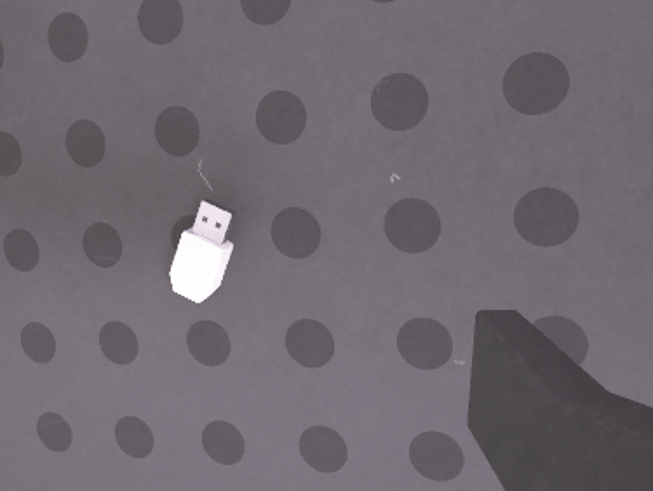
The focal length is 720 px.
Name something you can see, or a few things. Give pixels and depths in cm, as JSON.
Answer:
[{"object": "USB stick", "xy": [202, 253], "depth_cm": 24.3}]

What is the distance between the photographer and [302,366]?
25.4cm

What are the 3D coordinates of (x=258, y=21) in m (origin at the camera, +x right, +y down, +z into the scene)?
(-0.022, -0.073, 0.230)

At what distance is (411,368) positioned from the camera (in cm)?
24.3

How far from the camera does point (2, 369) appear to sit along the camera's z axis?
29.4 cm

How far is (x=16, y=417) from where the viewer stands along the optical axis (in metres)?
0.297

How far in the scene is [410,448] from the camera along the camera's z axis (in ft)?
0.818

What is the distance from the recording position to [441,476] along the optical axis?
0.248 meters

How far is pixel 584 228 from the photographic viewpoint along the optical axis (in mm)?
219

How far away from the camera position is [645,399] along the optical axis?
0.225 metres
